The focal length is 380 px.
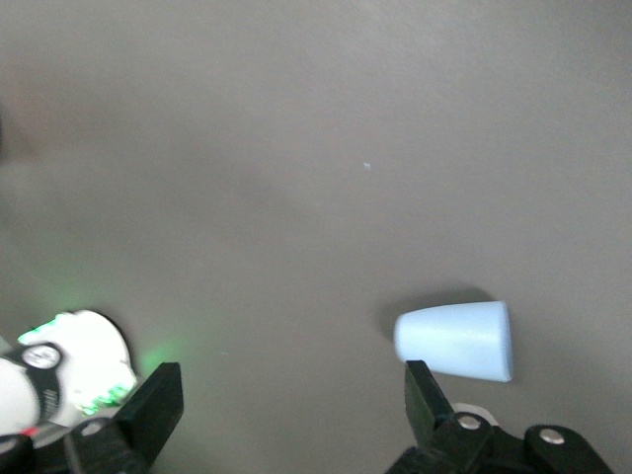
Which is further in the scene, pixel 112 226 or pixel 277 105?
pixel 112 226

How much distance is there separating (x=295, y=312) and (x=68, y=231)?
1.401 feet

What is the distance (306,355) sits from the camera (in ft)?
1.677

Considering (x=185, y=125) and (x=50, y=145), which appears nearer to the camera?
(x=185, y=125)

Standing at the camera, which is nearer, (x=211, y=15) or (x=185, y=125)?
(x=211, y=15)

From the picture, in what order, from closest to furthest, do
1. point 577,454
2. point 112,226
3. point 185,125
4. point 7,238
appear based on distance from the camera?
point 577,454, point 185,125, point 112,226, point 7,238

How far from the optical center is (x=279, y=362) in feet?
1.740

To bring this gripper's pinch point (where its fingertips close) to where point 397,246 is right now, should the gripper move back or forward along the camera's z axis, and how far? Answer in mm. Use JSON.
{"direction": "forward", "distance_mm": 275}

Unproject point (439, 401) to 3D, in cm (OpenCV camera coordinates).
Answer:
(3.7, 5.0, 11.8)

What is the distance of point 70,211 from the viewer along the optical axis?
0.627 metres

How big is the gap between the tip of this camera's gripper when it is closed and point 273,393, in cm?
41.5

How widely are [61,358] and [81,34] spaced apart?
48.3 cm

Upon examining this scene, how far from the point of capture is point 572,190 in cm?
36.5

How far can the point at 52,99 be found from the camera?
592 mm

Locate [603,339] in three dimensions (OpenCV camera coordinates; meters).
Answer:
(0.286, 0.098, 0.380)

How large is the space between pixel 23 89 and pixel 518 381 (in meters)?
0.823

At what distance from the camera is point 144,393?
0.410 feet

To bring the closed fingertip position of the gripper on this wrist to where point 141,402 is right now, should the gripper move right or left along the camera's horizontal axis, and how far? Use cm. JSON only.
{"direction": "left", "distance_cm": 4.5}

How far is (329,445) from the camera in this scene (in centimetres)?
52.4

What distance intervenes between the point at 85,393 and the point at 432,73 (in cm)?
65.5

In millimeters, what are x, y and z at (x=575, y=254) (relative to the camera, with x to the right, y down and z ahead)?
(253, 13, 375)

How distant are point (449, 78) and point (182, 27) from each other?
0.342 metres

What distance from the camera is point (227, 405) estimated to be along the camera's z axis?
58.3cm

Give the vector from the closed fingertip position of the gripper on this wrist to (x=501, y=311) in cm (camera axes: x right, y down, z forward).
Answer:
(18.8, 0.6, 20.8)

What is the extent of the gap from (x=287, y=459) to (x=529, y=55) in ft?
1.926

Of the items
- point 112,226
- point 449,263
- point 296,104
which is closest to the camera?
point 449,263

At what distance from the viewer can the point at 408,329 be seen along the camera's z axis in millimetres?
410
